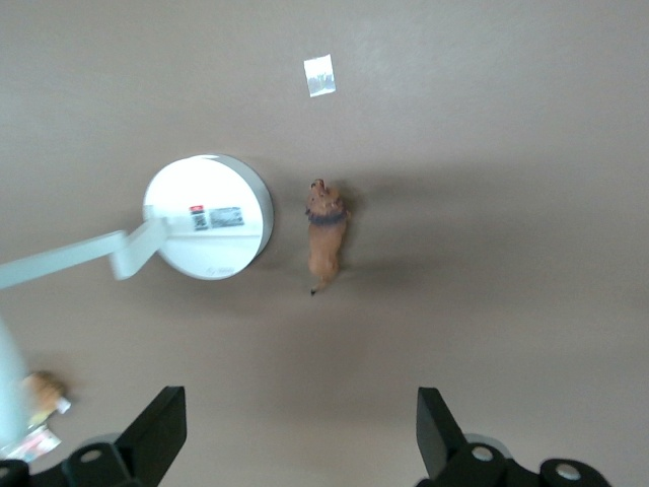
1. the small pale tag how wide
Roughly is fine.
24 mm.
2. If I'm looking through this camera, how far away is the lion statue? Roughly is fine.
329 mm.
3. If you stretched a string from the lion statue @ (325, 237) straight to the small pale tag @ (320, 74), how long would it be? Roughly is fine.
144 mm.
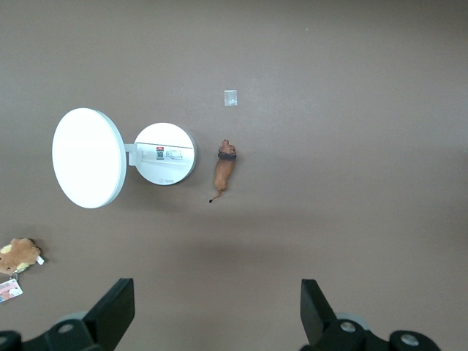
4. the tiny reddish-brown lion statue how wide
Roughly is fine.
32 mm.
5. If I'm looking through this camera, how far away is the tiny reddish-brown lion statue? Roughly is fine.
507 mm.
